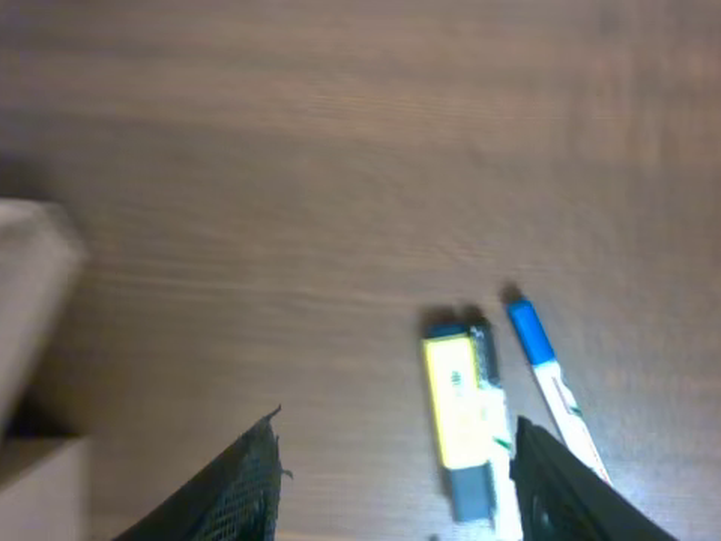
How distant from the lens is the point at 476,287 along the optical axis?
294 millimetres

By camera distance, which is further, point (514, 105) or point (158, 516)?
point (514, 105)

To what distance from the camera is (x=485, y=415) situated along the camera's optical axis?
280mm

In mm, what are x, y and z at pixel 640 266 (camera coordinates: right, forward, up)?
(176, 292, 2)

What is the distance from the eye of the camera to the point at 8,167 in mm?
293

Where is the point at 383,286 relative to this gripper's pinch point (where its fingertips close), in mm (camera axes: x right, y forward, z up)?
(7, 199, 25)

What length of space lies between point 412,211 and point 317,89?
0.09 m

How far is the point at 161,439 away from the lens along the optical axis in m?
0.30

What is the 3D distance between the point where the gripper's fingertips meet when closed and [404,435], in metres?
0.21

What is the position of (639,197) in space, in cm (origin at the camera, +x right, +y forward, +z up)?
(17.4, 29.0, 4.6)

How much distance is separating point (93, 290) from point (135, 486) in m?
0.12

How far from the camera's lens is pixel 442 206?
29.2cm

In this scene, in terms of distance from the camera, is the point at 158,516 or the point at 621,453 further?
the point at 621,453

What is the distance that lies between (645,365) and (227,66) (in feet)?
1.03

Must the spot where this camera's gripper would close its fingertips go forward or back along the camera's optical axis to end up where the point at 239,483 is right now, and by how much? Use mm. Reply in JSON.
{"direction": "back", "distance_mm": 21}

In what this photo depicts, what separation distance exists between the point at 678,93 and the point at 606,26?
0.203 ft

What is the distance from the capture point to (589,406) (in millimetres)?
296

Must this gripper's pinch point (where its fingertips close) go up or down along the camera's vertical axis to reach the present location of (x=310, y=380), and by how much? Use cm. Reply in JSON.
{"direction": "down", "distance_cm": 3.2}

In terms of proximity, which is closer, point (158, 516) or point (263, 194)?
point (158, 516)

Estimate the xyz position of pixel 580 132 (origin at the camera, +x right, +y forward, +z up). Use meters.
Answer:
(0.136, 0.289, 0.085)

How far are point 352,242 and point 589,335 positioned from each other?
159mm

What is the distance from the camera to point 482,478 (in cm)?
28.1

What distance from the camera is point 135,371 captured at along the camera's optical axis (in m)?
0.30

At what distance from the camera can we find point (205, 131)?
11.46 inches

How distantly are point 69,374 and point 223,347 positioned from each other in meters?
0.09
